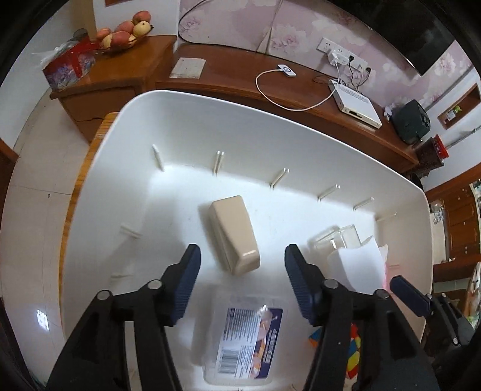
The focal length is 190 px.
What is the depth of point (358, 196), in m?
0.177
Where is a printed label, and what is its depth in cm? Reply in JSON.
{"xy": [243, 337], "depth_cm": 10.6}
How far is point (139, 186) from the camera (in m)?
0.133
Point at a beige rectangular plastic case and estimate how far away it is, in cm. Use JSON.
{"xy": [234, 232], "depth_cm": 12.3}
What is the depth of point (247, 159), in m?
0.151
